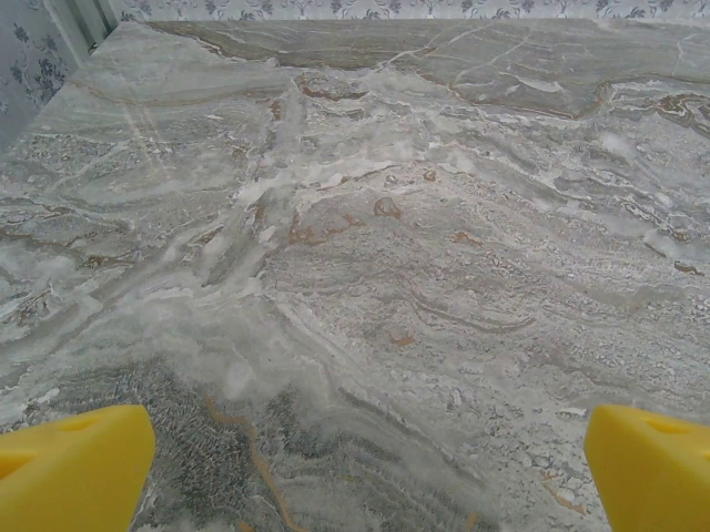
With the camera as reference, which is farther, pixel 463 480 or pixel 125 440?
pixel 463 480

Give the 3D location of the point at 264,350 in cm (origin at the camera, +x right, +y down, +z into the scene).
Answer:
(-3.9, 3.4, 17.5)

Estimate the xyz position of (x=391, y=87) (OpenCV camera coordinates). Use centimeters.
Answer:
(2.1, -12.1, 29.3)

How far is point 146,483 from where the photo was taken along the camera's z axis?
14.5 cm

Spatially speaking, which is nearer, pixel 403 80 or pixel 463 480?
pixel 463 480

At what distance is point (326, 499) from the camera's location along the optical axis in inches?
5.54

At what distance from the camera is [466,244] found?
0.206m

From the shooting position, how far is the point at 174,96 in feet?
0.971

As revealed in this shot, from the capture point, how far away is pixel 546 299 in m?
0.185

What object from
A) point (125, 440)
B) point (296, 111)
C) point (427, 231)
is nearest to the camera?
point (125, 440)

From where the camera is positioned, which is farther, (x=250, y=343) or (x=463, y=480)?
(x=250, y=343)

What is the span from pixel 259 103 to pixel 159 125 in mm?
65

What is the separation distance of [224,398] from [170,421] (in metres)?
0.020

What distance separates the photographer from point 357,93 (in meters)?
0.289

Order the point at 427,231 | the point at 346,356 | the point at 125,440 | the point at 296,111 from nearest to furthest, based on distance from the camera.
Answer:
the point at 125,440
the point at 346,356
the point at 427,231
the point at 296,111

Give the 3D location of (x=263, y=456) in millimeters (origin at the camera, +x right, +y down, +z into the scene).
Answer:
(-34, 66, 150)

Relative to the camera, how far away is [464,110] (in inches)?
10.75

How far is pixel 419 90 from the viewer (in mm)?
290

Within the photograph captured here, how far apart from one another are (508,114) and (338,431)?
216mm

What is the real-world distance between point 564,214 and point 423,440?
134 millimetres

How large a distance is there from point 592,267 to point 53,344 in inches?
9.27

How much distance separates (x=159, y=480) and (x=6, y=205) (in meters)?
0.186

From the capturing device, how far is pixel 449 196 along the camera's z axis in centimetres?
22.6
